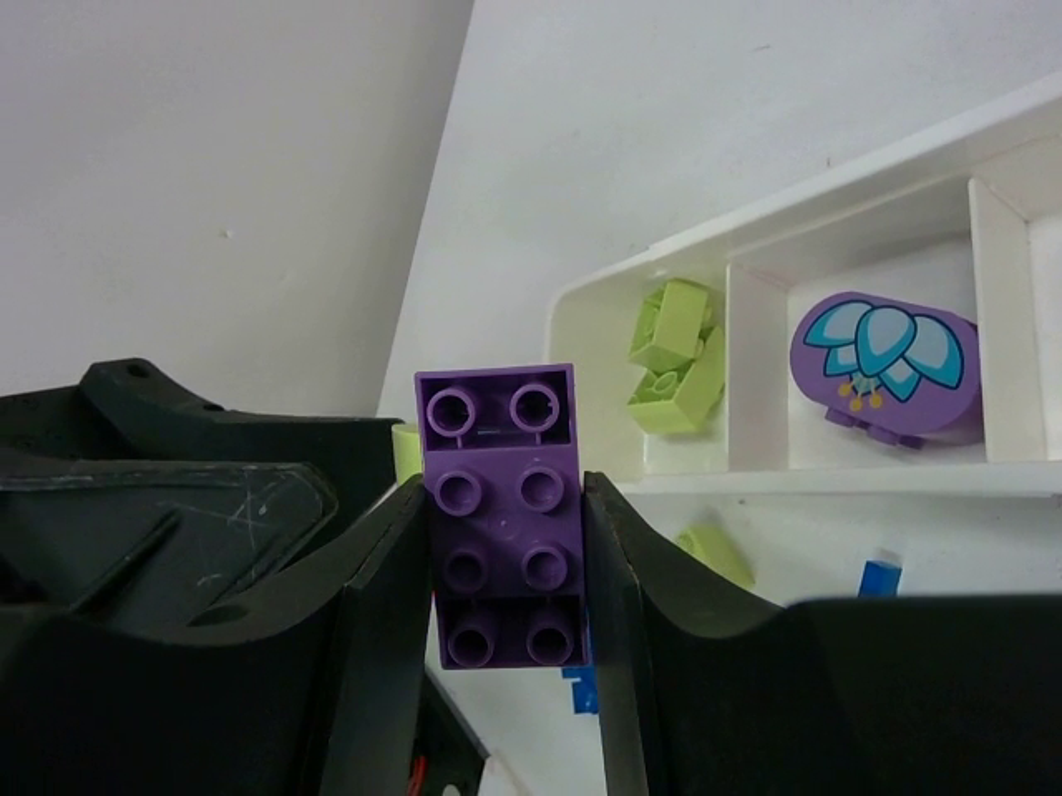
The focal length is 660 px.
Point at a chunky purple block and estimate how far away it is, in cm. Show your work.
Location: (500, 446)
Edge pixels: (494, 370), (513, 666)
Span in the image = √((513 − 494)² + (666 − 370)²) = 297 px
True span ≈ 6.1 cm
Depth = focal length × true span ÷ span in the image = 660 × 6.1 ÷ 297 = 13.6 cm
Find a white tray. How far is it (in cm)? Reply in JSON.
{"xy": [941, 219], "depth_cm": 20.5}
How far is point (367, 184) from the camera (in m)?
0.684
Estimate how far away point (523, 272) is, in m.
0.467
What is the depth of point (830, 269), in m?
0.248
